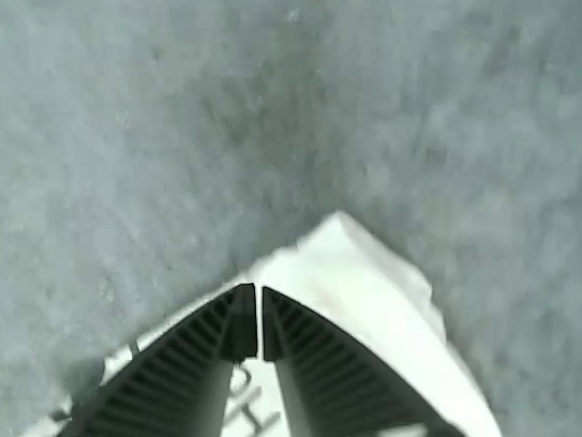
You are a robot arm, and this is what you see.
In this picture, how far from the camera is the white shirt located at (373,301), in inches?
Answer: 7.5 inches
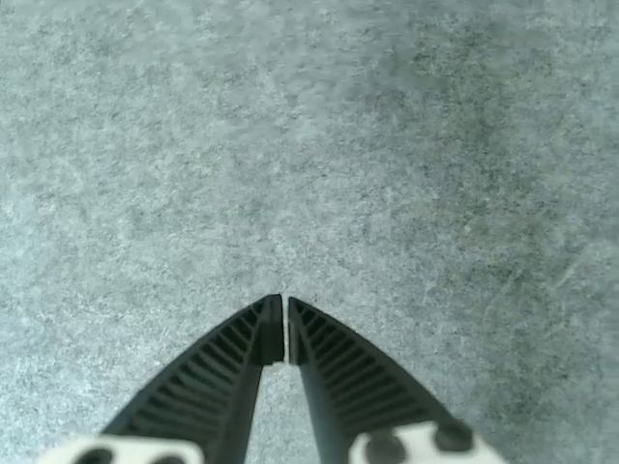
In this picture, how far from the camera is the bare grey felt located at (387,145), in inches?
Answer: 9.6 inches
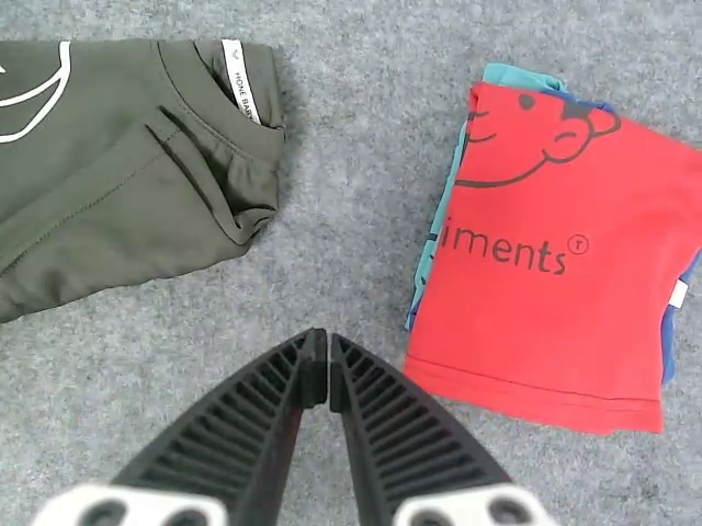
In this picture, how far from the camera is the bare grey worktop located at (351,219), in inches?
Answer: 12.0 inches
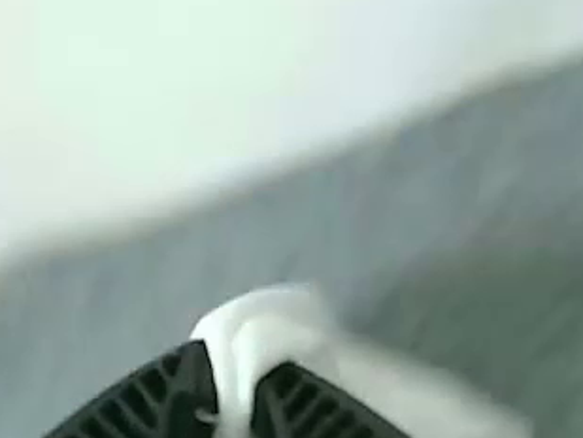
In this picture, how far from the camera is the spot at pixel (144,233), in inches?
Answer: 21.0 inches
